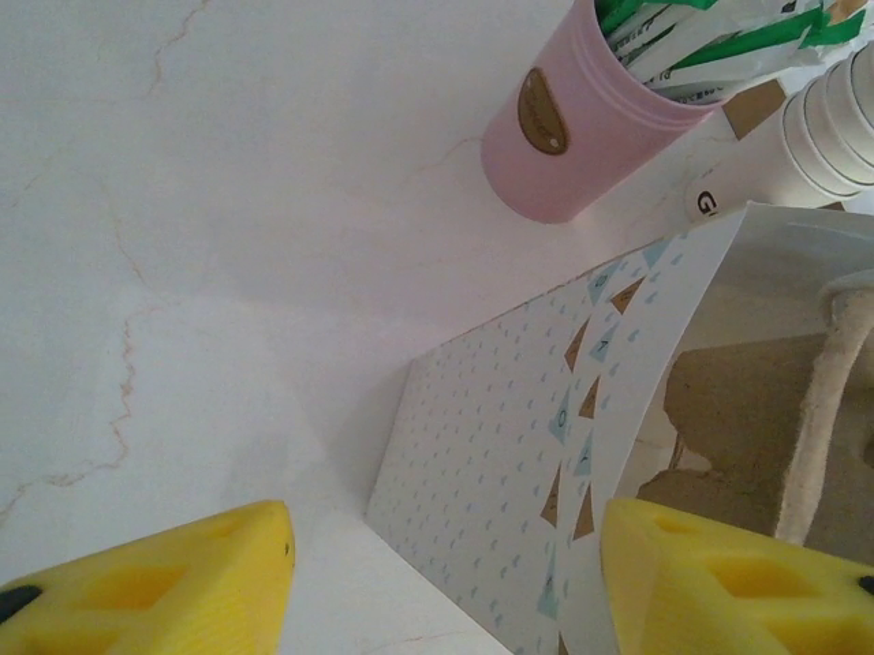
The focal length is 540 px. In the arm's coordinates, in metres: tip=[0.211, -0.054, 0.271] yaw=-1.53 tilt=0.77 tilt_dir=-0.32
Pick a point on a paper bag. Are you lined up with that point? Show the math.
Paper bag: at (520, 419)
Going straight down, the gripper lands at: (312, 487)
Gap right in the image ~ 0.043 m
Gap up in the image ~ 0.025 m
Image right, in the arm's axes = (cos(yaw), sin(yaw)) = (cos(-1.53), sin(-1.53)) = (0.041, -0.999)
Image up, in the arm's axes = (-sin(yaw), cos(yaw)) = (0.999, 0.041)
Move = gap right * image right + gap up * image up = 0.043 * (0.041, -0.999) + 0.025 * (0.999, 0.041) = (0.027, -0.042) m
Goal = tip + move = (0.211, -0.054) + (0.027, -0.042) = (0.238, -0.096) m
Distance to move = sqrt(0.027**2 + (-0.042)**2) = 0.050 m
Lined up (within 0.02 m)? 0.050 >= 0.02, so no
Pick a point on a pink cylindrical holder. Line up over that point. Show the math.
Pink cylindrical holder: at (581, 123)
Going straight down, the gripper lands at: (312, 487)
Gap right in the image ~ 0.135 m
Gap up in the image ~ 0.209 m
Image right, in the arm's axes = (cos(yaw), sin(yaw)) = (cos(-1.53), sin(-1.53)) = (0.041, -0.999)
Image up, in the arm's axes = (-sin(yaw), cos(yaw)) = (0.999, 0.041)
Move = gap right * image right + gap up * image up = 0.135 * (0.041, -0.999) + 0.209 * (0.999, 0.041) = (0.214, -0.126) m
Goal = tip + move = (0.211, -0.054) + (0.214, -0.126) = (0.425, -0.180) m
Distance to move = sqrt(0.214**2 + (-0.126)**2) = 0.248 m
Lined up before the move (within 0.02 m)? 0.248 >= 0.02, so no
